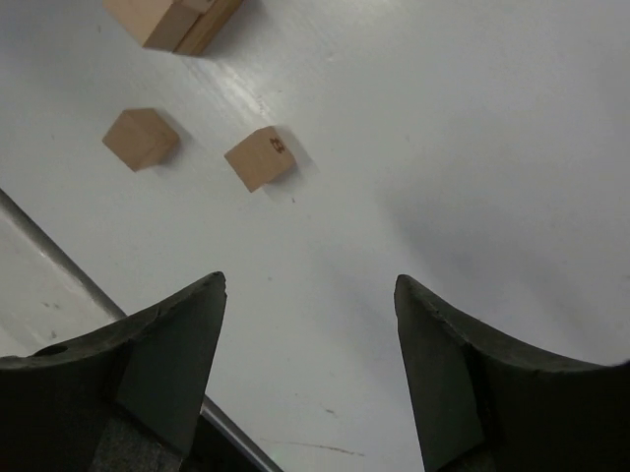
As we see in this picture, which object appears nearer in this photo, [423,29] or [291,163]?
[423,29]

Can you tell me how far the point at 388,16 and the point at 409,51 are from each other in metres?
0.02

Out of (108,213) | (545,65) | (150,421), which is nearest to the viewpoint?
(150,421)

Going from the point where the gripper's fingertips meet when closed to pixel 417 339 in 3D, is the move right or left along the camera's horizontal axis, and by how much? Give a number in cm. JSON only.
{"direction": "right", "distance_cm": 3.2}

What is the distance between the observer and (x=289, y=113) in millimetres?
260

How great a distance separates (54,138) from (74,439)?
30.7 cm

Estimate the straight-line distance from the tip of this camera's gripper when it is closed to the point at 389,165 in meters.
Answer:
0.14

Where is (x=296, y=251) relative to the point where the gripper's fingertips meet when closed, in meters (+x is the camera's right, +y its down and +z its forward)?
(-0.014, -0.005, 0.146)

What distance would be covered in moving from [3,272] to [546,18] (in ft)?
1.53

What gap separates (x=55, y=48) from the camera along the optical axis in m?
0.27

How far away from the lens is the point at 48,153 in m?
0.30

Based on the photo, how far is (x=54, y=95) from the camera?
11.24 inches

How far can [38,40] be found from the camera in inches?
10.74

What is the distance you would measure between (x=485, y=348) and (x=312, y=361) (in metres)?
0.27

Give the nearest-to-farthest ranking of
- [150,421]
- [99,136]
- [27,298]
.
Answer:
1. [150,421]
2. [99,136]
3. [27,298]

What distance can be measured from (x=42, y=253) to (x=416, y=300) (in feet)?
1.16

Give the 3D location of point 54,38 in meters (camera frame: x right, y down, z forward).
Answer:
(-0.189, -0.138, 0.270)

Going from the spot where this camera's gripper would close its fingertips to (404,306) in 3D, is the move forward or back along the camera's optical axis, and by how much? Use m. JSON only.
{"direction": "back", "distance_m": 0.020}

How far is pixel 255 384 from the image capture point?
350 mm

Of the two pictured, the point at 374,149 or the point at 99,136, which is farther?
the point at 99,136

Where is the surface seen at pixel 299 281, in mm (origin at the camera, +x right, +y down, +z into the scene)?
(-18, 37, 304)

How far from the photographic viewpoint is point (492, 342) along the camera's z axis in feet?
0.27

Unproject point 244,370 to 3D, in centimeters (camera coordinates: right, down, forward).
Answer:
(-7.0, 12.2, 34.6)

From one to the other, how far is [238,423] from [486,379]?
1.192 ft

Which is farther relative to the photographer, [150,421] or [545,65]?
[545,65]

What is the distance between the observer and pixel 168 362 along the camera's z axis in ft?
0.32

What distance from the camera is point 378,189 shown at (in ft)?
0.88
